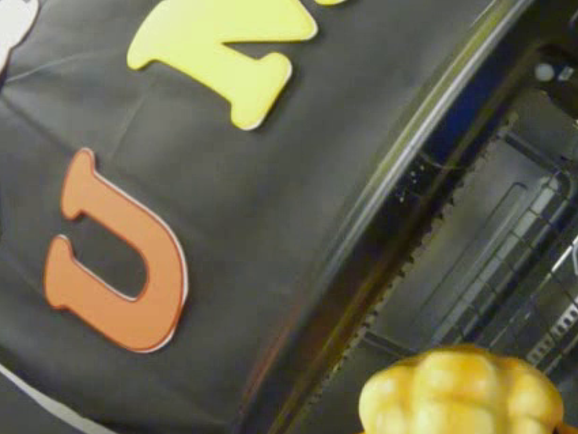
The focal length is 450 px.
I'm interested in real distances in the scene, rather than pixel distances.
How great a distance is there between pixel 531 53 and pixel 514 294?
26.7 cm

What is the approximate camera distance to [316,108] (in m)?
0.531

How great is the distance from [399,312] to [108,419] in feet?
2.418

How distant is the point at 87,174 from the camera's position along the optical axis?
0.672 meters

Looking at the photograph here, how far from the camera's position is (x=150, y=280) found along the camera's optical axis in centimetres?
65.6

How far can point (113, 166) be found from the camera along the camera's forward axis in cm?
65.4

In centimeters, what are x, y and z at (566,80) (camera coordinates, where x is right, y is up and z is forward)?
(6.5, 4.2, 9.2)

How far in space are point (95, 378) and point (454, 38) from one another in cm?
85.0

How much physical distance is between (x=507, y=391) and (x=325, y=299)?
0.208 ft

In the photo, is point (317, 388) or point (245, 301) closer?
point (317, 388)

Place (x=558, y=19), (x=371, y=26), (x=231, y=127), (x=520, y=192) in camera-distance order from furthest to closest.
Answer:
(x=231, y=127), (x=371, y=26), (x=520, y=192), (x=558, y=19)

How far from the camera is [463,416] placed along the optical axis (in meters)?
0.103

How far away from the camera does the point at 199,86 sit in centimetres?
58.9

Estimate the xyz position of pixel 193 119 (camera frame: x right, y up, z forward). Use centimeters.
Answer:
(-14.0, 15.2, 59.6)

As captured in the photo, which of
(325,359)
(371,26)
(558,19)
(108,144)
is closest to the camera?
(558,19)

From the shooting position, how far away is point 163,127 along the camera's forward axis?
0.614m

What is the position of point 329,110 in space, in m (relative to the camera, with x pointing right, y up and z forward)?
(0.042, 0.146, 0.525)

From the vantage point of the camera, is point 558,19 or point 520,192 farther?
point 520,192

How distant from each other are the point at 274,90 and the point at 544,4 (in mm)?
485

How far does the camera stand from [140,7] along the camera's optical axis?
620 mm

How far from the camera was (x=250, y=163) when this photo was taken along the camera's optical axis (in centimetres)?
57.2

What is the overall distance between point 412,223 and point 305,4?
0.515m

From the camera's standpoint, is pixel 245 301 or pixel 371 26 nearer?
pixel 371 26
